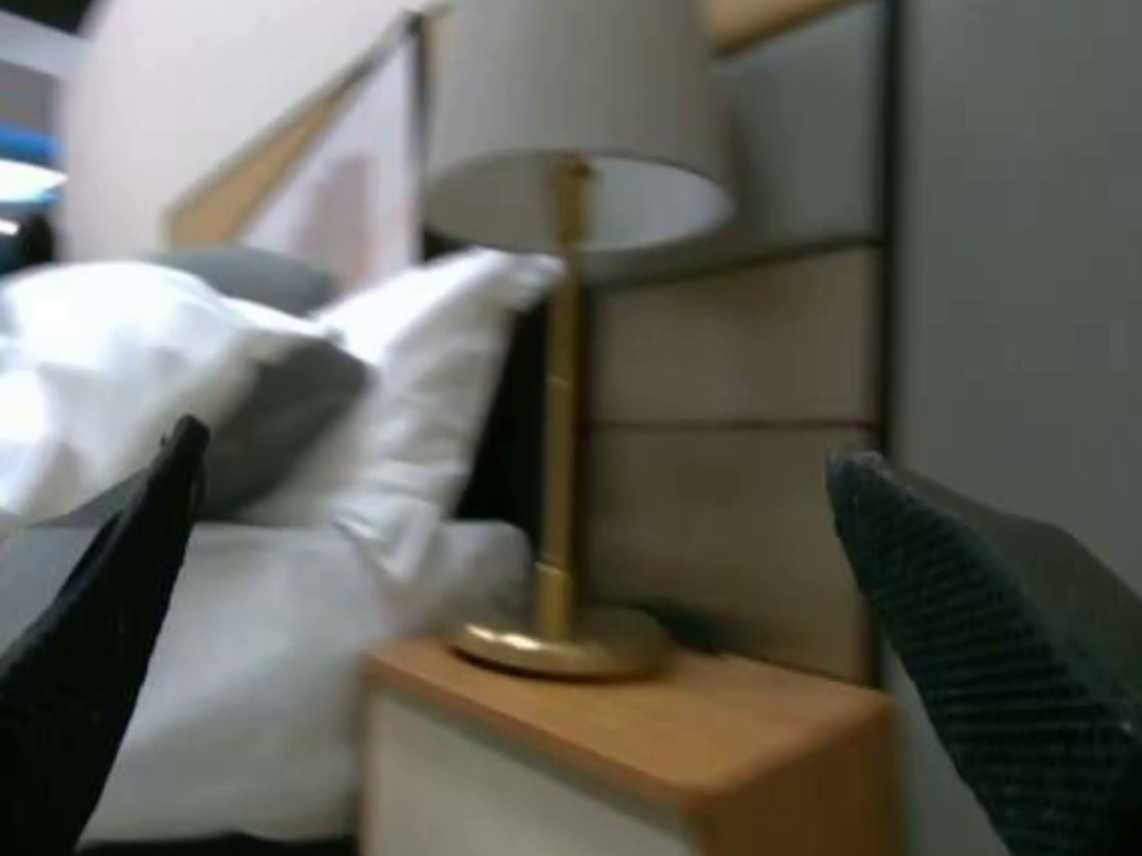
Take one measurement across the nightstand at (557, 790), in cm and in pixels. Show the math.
Physical size ≈ 49.9 cm
Opposite edges: (362, 788), (894, 796)
Size in pixels = √((894 − 362)² + (796 − 788)²) = 532 px
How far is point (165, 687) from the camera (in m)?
0.632
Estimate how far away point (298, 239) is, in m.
1.464
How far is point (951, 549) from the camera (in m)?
0.093
